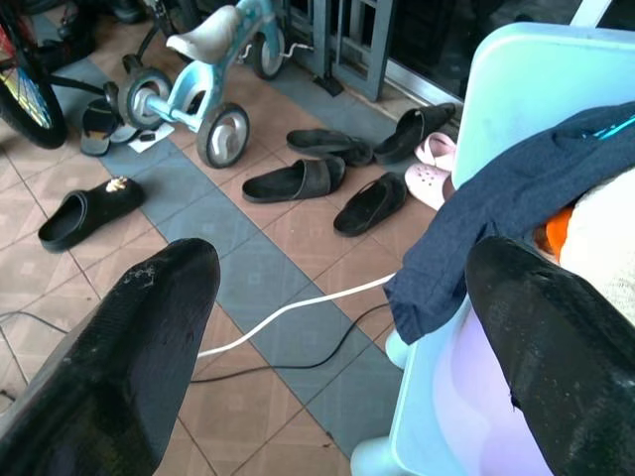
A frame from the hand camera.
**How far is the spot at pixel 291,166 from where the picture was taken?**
1083 mm

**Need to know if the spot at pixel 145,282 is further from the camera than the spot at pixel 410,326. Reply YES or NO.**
NO

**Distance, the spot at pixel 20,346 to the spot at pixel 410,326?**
911 mm

